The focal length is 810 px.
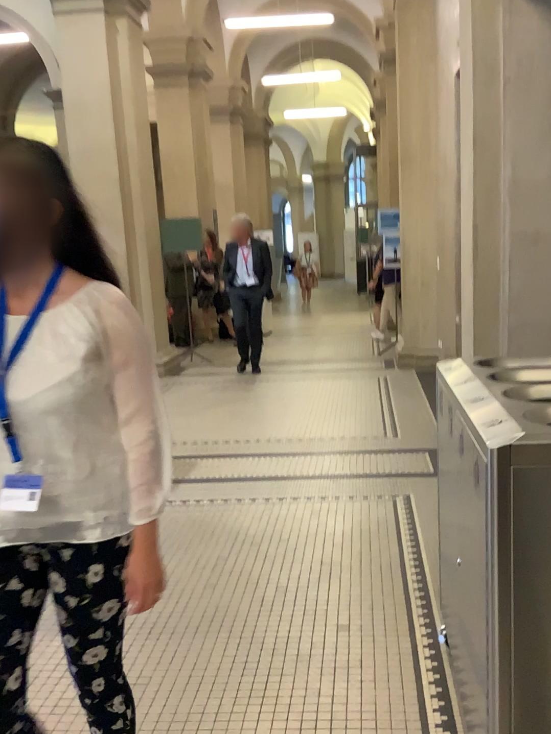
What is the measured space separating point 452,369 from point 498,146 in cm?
232

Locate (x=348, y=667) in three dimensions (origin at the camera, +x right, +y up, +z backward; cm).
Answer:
(25, -101, -269)

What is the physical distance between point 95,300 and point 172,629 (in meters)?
1.76

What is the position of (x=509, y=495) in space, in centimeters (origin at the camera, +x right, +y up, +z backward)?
(47, -26, -160)

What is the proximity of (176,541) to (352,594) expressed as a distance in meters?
1.14

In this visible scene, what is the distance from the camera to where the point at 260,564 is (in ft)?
12.1

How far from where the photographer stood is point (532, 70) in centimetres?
440

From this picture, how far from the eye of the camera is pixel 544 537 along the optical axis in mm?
1596

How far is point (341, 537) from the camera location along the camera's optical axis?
155 inches

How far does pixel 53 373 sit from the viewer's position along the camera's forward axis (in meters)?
1.66

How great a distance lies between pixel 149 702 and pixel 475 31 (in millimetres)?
4057

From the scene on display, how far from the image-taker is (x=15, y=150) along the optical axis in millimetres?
1622

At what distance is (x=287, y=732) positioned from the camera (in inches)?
92.7

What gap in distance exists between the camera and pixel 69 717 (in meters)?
1.97

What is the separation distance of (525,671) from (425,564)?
1912 mm

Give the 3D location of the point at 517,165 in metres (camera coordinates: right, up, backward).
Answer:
(1.35, 1.12, -4.54)

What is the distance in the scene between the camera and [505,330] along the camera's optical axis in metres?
4.74
